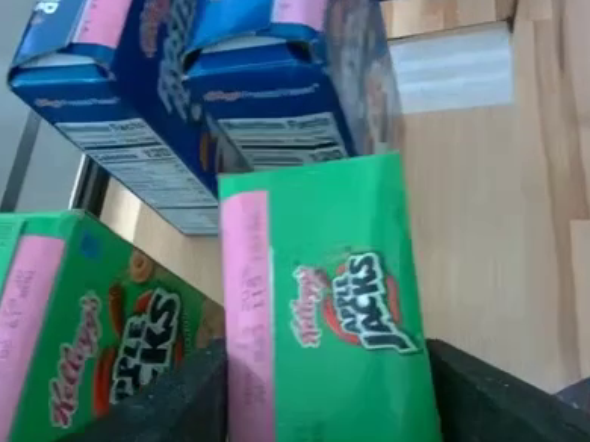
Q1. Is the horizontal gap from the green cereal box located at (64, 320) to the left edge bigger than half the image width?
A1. no

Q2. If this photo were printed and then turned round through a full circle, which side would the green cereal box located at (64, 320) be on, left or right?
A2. left

